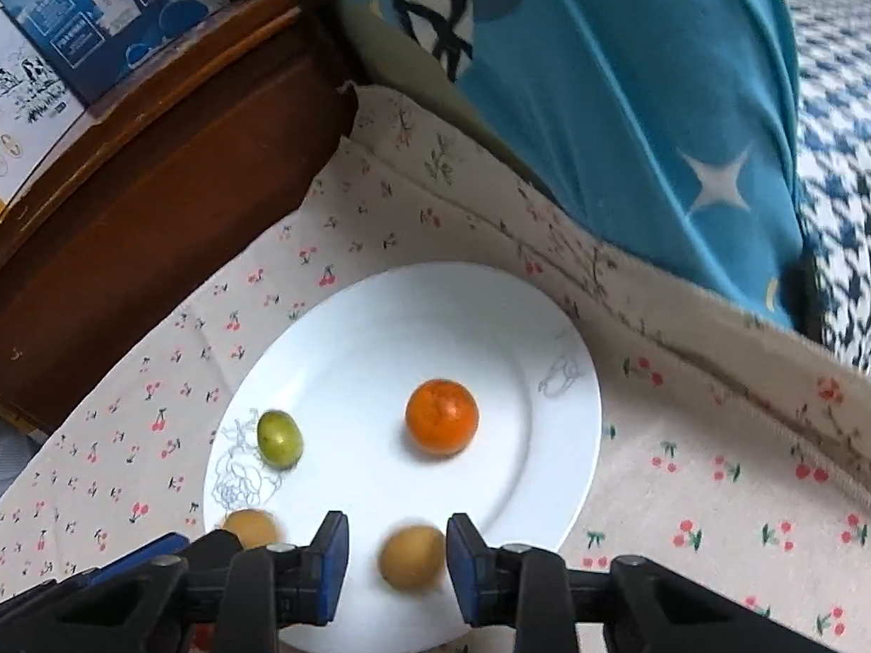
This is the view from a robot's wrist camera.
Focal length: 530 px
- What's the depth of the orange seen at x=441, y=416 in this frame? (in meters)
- 0.212 meters
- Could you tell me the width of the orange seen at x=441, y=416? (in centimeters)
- 3.1 centimeters
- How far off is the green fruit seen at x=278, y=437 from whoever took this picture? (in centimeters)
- 25.4 centimeters
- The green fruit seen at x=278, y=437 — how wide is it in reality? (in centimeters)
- 2.4 centimeters
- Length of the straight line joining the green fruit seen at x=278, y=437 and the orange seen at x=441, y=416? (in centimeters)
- 8.7 centimeters
